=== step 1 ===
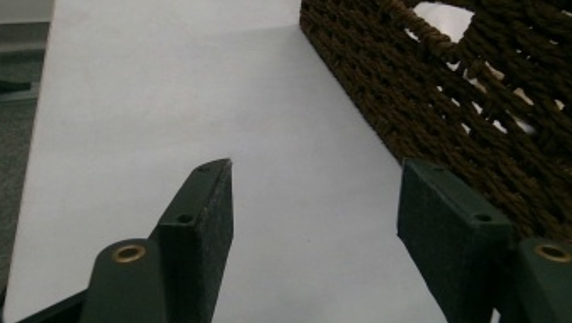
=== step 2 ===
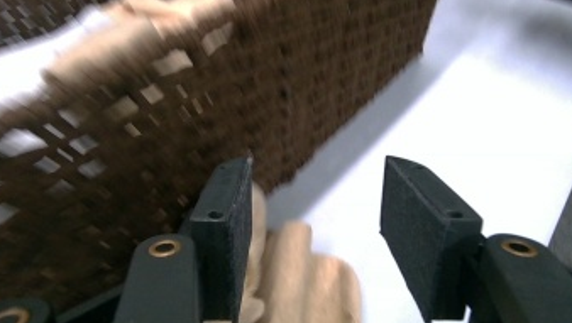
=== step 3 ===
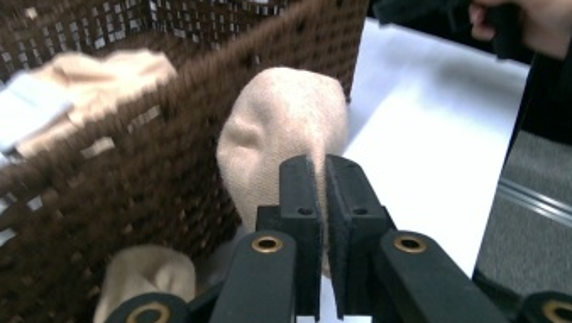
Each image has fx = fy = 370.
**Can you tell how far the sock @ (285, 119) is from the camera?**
It's roughly 4.8 inches from the lens.

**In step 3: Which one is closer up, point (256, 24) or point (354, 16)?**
Point (354, 16) is closest.

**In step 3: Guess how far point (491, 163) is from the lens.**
About 12.5 inches.

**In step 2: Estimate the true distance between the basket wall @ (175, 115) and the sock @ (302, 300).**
~4.1 inches

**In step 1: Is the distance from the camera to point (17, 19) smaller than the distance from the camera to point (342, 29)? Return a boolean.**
False

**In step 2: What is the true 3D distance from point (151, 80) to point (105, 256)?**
Estimated: 2.8 inches.

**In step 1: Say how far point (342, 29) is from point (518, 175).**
About 6.1 inches apart.

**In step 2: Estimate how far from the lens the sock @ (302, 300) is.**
It's 6.8 inches away.

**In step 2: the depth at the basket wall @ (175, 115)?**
Around 5.1 inches.

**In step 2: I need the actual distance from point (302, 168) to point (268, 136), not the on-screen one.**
About 2.5 inches.

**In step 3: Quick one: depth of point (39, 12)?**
About 12.5 inches from the camera.

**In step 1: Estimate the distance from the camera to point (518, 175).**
Looks like 6.6 inches.

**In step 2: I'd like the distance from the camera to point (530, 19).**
Looks like 15.3 inches.

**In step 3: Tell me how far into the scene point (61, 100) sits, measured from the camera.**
Roughly 11.4 inches.

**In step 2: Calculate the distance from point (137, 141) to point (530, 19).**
About 17.0 inches apart.

